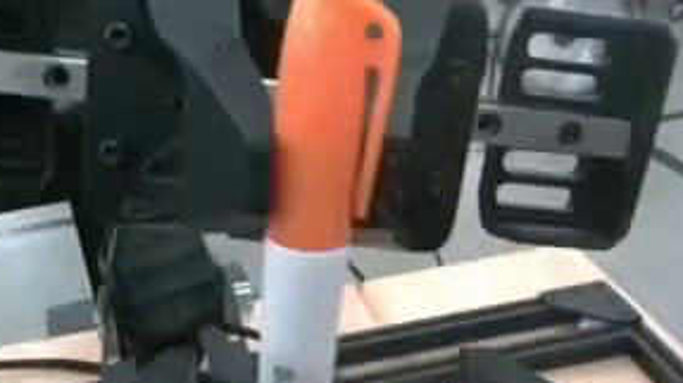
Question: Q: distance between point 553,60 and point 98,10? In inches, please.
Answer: 4.3 inches

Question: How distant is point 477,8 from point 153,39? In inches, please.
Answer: 2.7 inches

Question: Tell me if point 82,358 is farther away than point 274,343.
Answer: yes

